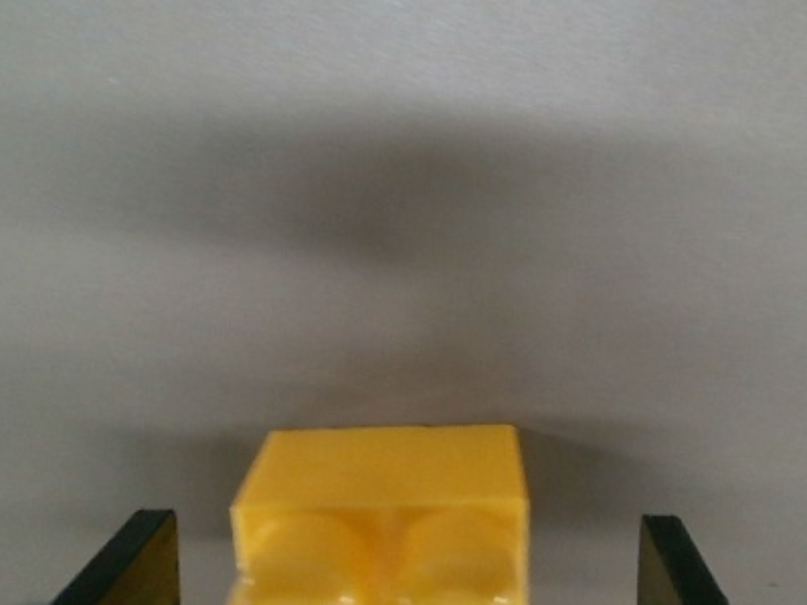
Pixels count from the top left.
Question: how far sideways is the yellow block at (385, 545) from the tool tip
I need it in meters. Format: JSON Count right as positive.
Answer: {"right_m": -0.007}

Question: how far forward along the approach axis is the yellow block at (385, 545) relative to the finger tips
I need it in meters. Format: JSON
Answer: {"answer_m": 0.012}

